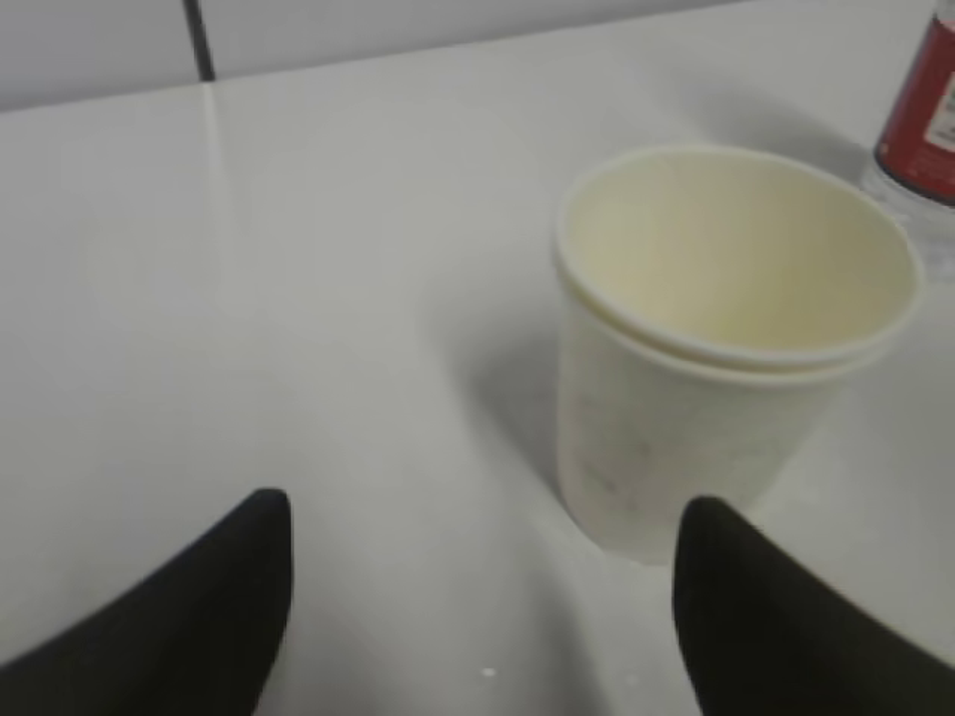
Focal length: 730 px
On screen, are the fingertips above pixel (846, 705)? Yes.
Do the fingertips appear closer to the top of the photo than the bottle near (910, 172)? No.
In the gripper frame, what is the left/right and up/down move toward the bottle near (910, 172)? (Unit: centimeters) Go 14.7 cm to the right and 3.3 cm up.
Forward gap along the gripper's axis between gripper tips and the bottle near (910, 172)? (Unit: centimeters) 16.0 cm along the approach axis.
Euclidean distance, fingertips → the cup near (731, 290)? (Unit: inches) About 3.8 in.
